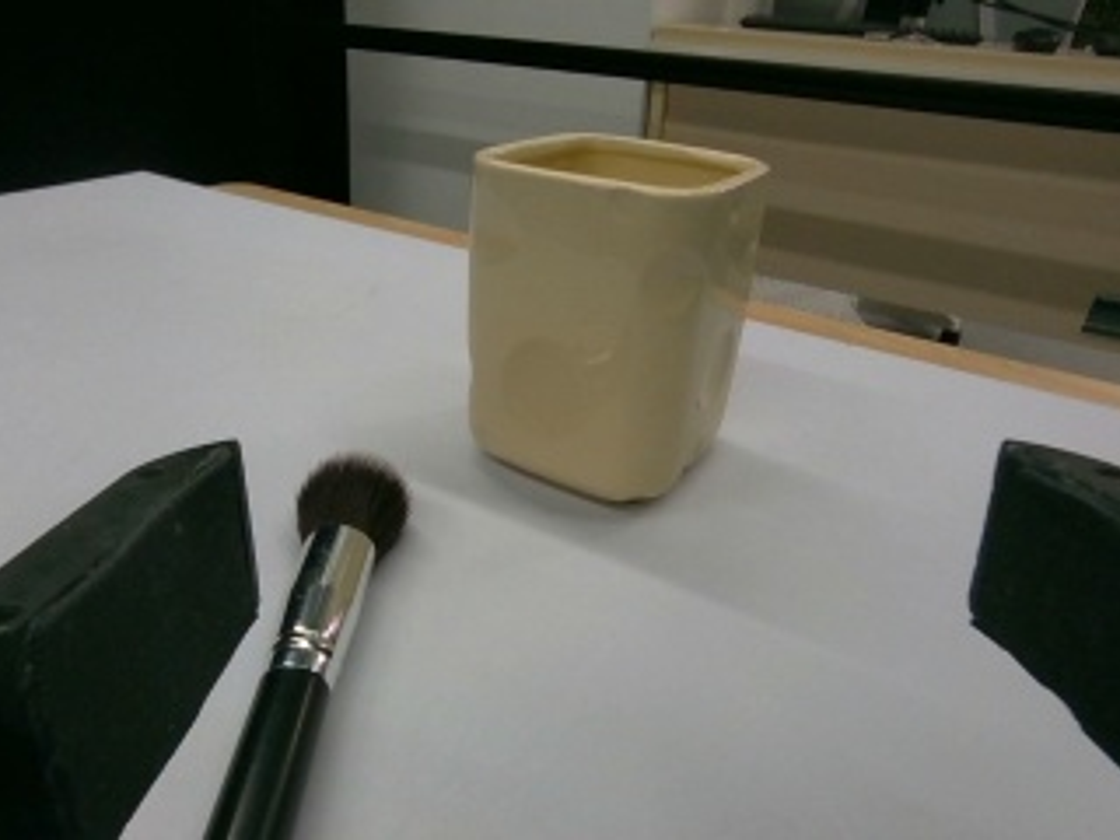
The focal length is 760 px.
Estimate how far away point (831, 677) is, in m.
0.20
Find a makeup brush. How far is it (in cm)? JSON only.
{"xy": [351, 498], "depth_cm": 22.2}
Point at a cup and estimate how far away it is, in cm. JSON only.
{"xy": [614, 222], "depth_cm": 21.2}
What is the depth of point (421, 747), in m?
0.17
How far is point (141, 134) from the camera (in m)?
1.35
